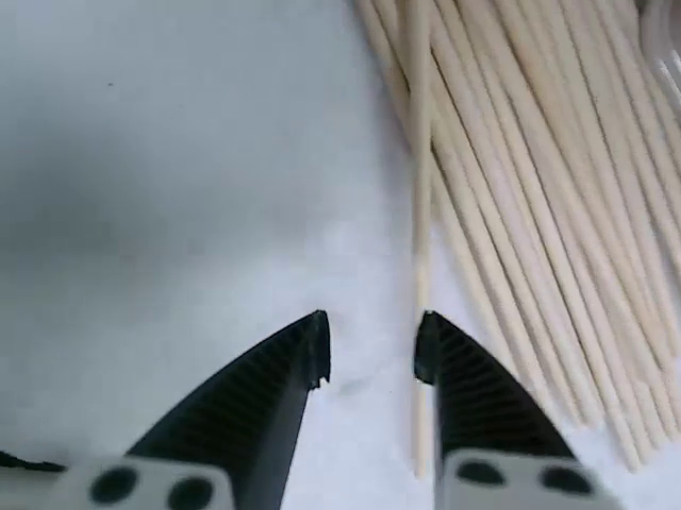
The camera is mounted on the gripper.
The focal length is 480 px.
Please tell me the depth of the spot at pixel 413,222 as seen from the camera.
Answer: 7.2 inches
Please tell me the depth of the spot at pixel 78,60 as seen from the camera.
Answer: 6.0 inches
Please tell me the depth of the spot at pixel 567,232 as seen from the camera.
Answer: 7.5 inches
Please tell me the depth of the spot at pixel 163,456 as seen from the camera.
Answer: 3.2 inches
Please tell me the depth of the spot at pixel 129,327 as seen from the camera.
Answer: 6.9 inches
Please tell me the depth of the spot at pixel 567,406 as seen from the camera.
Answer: 8.3 inches
